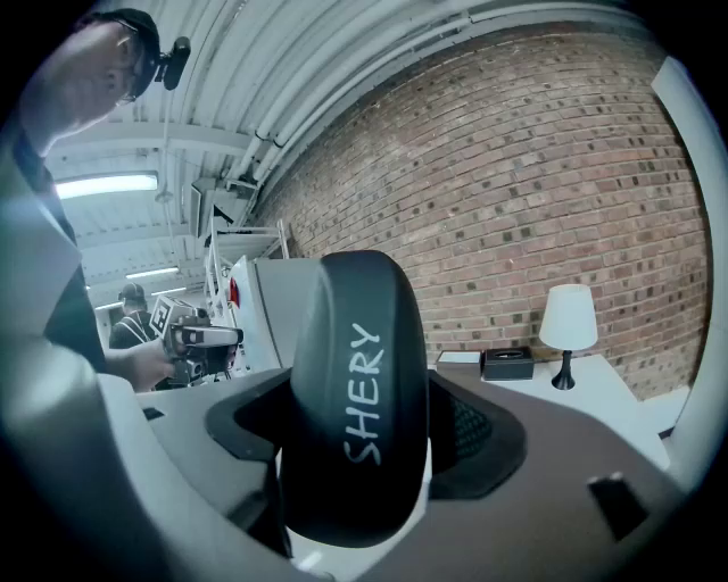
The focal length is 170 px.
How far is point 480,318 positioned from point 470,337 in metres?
0.11

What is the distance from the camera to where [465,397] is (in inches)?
2.45

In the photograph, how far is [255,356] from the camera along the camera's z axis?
0.85 meters

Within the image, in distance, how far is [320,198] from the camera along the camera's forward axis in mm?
1241

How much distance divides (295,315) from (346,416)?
2.946 feet

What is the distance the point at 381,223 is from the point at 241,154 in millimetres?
1547

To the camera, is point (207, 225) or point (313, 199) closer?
point (313, 199)

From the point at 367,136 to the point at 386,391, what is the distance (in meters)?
1.33

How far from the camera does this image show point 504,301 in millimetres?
633

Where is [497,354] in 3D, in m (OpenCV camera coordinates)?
(0.601, 0.299, 0.617)

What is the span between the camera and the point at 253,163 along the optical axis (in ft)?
4.43

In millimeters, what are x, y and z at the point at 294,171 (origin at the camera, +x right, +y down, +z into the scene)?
(-667, -1136, 1426)

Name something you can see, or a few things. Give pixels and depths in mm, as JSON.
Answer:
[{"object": "case", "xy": [509, 365], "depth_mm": 533}]

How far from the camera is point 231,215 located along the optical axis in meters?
1.91

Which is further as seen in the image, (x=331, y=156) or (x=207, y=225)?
(x=207, y=225)

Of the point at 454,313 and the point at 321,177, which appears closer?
the point at 454,313

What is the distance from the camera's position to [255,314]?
719 millimetres

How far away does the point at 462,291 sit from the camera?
2.446 feet
